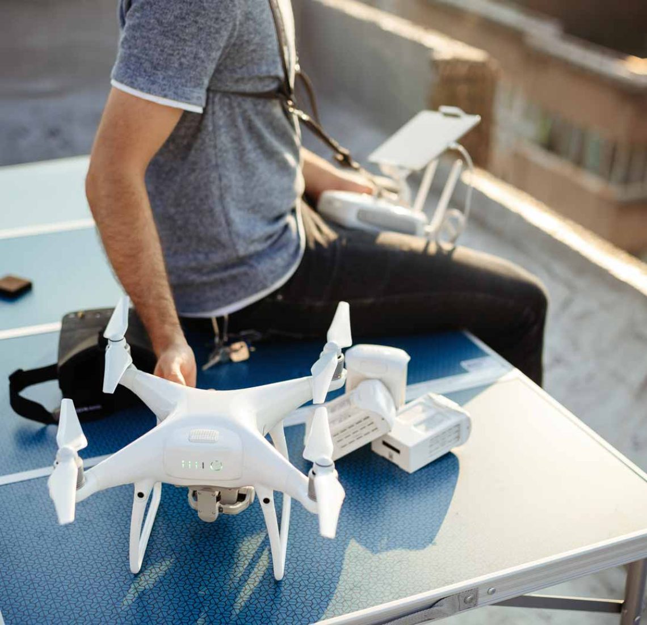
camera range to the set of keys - 1.65 metres
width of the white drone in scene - 0.30 metres
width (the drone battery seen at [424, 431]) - 0.07 metres
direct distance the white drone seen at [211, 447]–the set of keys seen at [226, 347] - 0.48 metres
